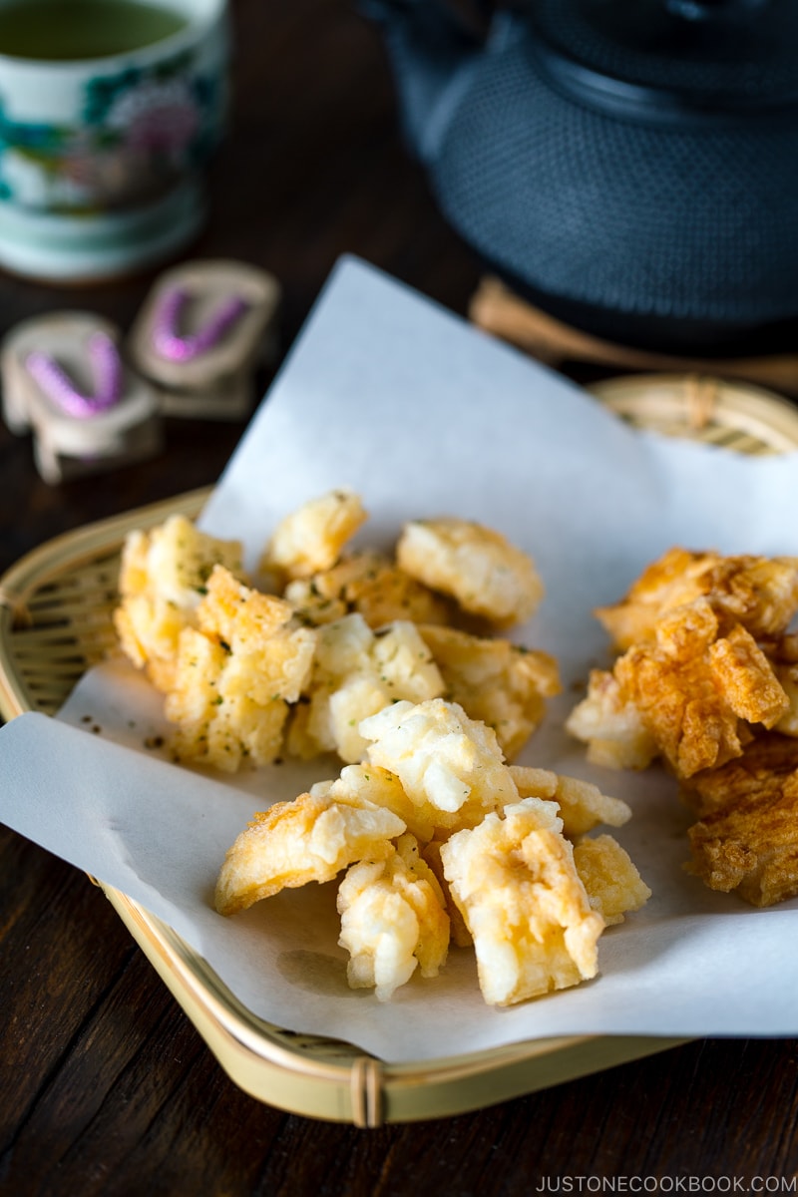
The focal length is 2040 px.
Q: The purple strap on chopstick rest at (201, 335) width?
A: 2.4 cm.
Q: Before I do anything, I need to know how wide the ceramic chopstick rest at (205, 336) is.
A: 3.3 cm.
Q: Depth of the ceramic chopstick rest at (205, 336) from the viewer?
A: 49.9 cm.
